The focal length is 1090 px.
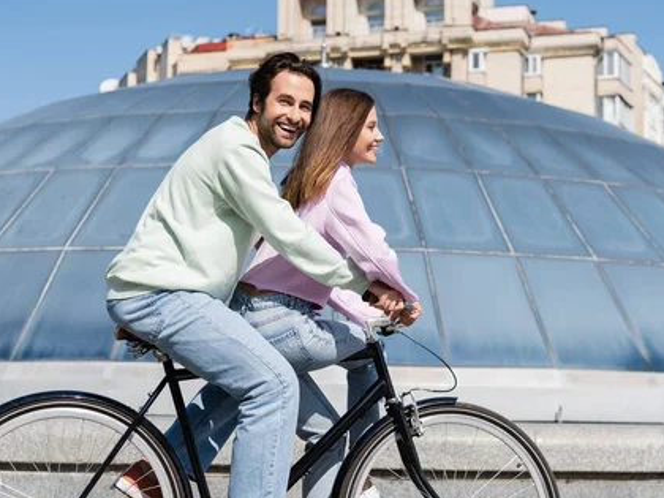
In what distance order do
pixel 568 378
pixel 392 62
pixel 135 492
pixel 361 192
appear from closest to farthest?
pixel 135 492 < pixel 568 378 < pixel 361 192 < pixel 392 62

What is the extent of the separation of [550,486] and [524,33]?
175ft

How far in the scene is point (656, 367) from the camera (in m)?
9.37

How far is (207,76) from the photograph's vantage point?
581 inches

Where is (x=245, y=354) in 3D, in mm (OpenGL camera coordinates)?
(-288, -354, -3657)

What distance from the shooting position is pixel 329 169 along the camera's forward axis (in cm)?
407

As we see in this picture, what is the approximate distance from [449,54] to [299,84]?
52021 millimetres

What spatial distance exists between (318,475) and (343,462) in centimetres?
23

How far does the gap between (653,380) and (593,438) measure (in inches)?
133

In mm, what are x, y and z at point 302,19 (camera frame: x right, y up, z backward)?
(-1555, 12198, -58371)

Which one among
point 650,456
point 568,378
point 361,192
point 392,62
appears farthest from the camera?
point 392,62

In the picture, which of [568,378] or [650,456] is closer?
[650,456]

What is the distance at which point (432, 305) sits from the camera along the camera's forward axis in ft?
30.9

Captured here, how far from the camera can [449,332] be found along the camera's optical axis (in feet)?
30.4

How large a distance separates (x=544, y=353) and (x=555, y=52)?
50643mm

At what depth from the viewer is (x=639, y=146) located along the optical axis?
13865mm

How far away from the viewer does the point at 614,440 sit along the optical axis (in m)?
6.10

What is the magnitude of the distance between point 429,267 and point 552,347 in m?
1.30

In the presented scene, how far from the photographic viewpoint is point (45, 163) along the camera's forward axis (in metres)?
11.8

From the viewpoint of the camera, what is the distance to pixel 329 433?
156 inches

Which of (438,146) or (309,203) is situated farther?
(438,146)

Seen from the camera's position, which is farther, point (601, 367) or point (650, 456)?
point (601, 367)

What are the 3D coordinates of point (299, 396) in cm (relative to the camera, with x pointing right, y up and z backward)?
(-11, -52, -386)
